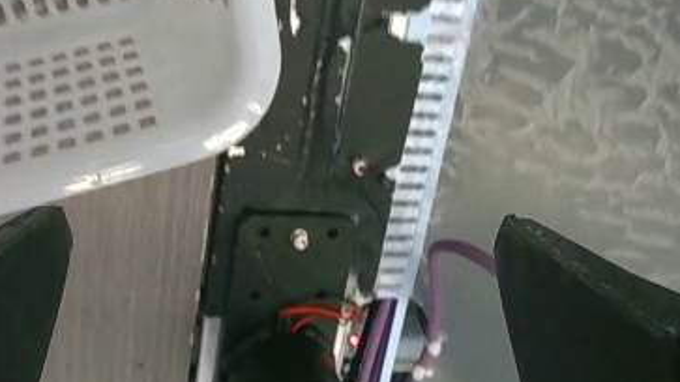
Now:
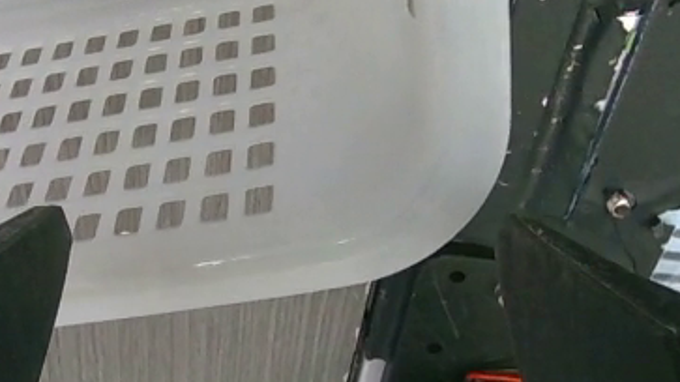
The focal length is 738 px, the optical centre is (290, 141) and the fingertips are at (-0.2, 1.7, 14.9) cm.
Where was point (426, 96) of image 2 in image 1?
[238, 43]
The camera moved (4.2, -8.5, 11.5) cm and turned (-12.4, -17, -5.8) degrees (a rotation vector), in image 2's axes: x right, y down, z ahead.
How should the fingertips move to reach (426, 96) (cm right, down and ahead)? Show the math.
In image 1: (238, 43)
Lens distortion: small
Without the rotation = (238, 43) rotated by (12.4, 17, 5.8) degrees = (484, -127)
Disparity in y = -127 − 96 = -223 px
Pixels from centre = -127 − 141 = -268 px
Depth = (focal length × move down − pixels from centre × move ahead) / disparity = (738 × (-8.5) − (-268) × 11.5) / (-223) = (-6273 − (-3082)) / (-223) = -3191 / (-223) = 14.3 cm
Right of the camera = (x − centre x) × depth / focal length = (426 − 290) × 14.3 / 738 = 2.6 cm
Down from the camera = (y − centre y) × depth / focal length = (96 − 141) × 14.3 / 738 = -0.9 cm
From the fingertips = (right, down, depth) − fingertips = (2.6, -0.9, 14.3) − (-0.2, 1.7, 14.9) = (2.8, -2.6, -0.6) cm
Between the fingers? no
